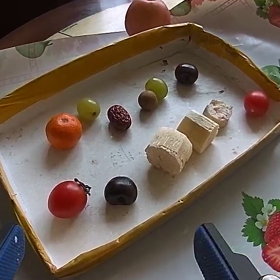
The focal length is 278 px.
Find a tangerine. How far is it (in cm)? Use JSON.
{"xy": [63, 131], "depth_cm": 25.9}
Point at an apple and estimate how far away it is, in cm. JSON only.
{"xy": [148, 16], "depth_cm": 35.9}
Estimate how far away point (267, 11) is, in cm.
36.8
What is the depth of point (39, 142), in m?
0.287
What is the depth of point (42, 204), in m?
0.243
